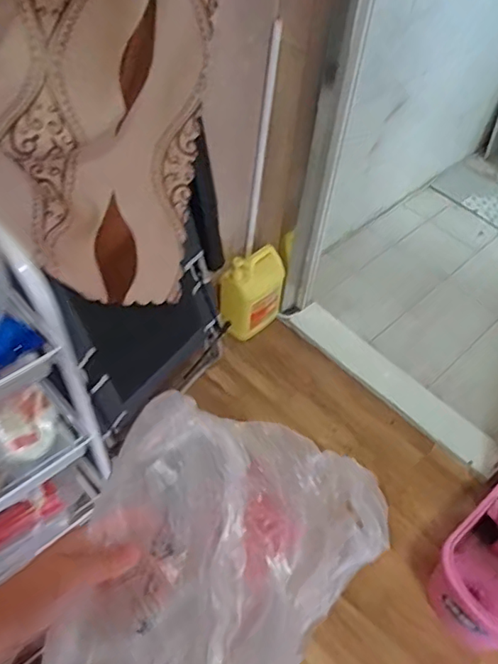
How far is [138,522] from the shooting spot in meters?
0.42

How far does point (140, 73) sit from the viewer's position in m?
0.93

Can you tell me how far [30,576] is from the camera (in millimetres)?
393

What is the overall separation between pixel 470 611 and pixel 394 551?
0.26 metres

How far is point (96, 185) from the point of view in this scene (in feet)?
3.30

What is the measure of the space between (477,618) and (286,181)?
117.9 cm

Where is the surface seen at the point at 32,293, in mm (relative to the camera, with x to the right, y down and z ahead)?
(-229, -38, 594)

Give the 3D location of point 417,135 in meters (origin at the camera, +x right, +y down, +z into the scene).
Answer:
(0.652, -0.744, 2.115)

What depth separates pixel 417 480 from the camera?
1.47m

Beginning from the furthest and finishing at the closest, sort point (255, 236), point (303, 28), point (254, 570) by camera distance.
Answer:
point (255, 236) → point (303, 28) → point (254, 570)

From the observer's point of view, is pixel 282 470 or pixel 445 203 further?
pixel 445 203

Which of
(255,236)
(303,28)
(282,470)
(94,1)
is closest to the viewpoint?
(282,470)

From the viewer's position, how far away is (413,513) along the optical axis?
1.39m

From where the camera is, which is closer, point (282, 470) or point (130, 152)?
point (282, 470)

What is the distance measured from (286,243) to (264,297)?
17.1 cm

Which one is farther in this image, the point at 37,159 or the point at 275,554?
the point at 37,159

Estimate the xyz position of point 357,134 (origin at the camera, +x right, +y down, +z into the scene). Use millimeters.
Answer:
(362, -641, 1818)

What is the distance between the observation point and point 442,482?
1.48 meters

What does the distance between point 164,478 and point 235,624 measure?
12.5 cm

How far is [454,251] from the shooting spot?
7.238 feet

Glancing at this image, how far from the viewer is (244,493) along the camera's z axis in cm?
45.8

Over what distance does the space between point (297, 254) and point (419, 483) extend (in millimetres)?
768

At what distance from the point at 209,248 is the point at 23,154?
50.8 cm
